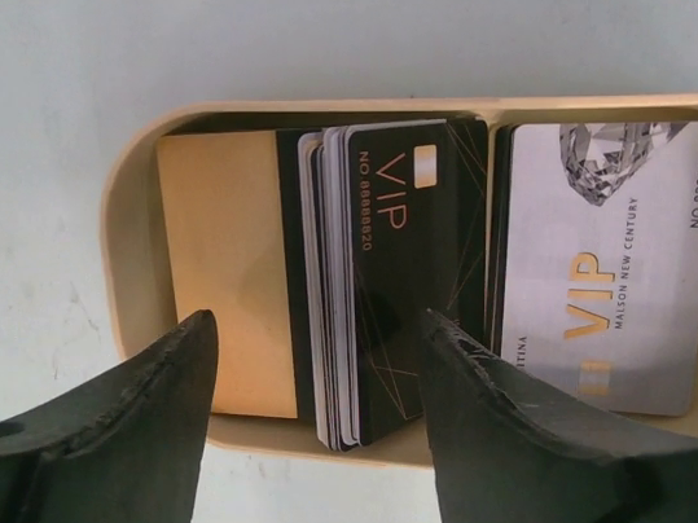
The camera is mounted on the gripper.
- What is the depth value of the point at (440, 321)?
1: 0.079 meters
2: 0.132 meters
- 2
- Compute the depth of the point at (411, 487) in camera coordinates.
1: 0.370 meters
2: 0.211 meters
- 2
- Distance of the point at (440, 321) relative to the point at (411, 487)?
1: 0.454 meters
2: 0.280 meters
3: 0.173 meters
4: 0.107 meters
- 4
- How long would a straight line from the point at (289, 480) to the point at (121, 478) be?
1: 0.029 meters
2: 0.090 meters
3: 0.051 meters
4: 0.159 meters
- 4
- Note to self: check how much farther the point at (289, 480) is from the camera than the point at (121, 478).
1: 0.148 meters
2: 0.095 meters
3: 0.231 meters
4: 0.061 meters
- 1
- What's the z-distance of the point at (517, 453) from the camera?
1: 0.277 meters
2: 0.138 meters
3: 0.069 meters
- 3
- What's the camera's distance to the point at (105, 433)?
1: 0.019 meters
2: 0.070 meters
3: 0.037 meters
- 2
